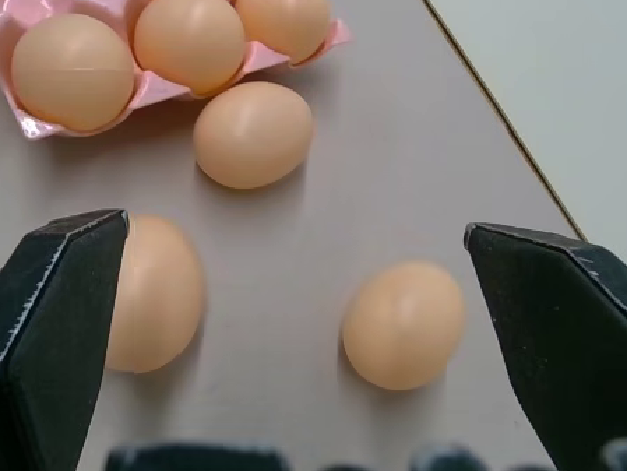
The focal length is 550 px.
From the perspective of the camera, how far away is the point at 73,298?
0.07m

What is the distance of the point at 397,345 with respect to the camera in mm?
182

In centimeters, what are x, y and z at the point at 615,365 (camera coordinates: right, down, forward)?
(3.6, 1.5, 7.0)

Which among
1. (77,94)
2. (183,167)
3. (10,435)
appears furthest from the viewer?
(183,167)

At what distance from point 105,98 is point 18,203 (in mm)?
47

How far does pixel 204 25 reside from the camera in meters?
0.18

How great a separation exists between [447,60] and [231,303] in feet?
0.58

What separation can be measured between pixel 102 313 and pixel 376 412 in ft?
0.42

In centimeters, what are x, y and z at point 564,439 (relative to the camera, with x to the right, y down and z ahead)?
(3.4, 2.8, 8.0)

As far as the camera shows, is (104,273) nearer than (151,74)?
Yes

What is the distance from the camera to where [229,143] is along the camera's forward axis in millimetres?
187

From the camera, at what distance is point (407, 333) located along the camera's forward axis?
0.597 feet

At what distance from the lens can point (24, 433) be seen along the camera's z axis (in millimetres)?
59

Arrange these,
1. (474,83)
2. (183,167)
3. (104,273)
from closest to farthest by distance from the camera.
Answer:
(104,273) < (183,167) < (474,83)

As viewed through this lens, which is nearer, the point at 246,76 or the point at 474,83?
the point at 246,76

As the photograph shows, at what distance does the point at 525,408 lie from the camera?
0.09 m

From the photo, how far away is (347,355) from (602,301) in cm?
12.9

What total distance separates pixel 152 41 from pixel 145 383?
0.12m

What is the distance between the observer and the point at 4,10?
18.2 centimetres

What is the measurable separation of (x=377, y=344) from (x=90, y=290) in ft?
0.39

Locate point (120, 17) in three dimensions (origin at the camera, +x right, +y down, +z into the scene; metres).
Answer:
(-0.068, -0.078, 0.186)

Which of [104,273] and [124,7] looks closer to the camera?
[104,273]

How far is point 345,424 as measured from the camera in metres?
0.19
